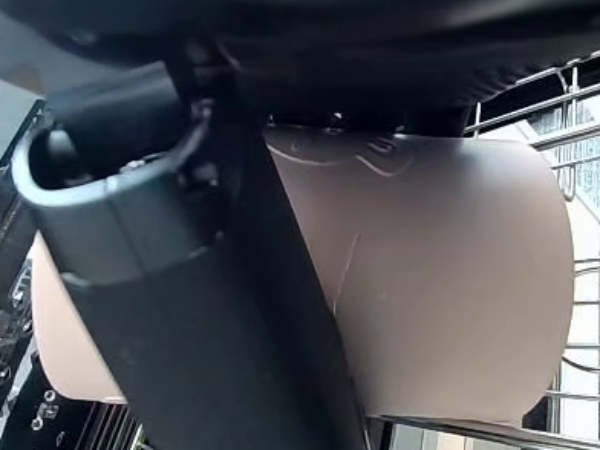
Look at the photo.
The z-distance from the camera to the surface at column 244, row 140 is 6 cm.
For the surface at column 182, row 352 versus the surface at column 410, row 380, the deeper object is the surface at column 410, row 380.
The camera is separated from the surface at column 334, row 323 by 8 cm.
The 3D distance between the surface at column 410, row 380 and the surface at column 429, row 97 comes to 5 cm.
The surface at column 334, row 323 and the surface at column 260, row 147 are 3 cm apart.
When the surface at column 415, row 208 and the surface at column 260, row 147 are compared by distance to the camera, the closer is the surface at column 260, row 147.
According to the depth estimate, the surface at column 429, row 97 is 7 cm from the camera.
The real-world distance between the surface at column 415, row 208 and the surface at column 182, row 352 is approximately 5 cm.
